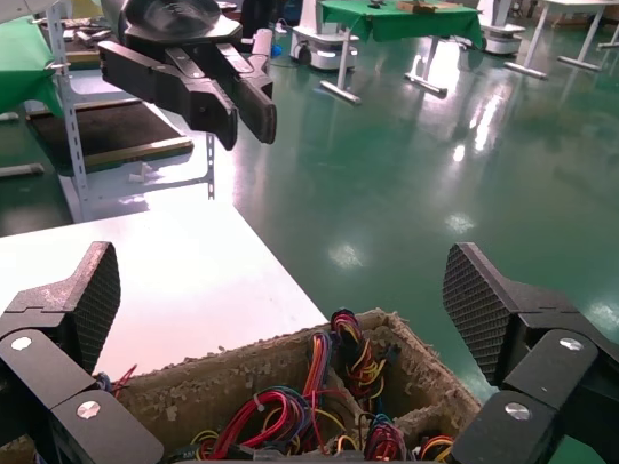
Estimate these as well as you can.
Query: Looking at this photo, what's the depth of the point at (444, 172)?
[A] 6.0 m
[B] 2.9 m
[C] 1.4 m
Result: [B] 2.9 m
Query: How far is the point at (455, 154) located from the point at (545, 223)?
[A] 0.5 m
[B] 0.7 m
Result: [B] 0.7 m
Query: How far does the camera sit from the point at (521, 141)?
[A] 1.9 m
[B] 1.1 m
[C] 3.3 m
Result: [C] 3.3 m
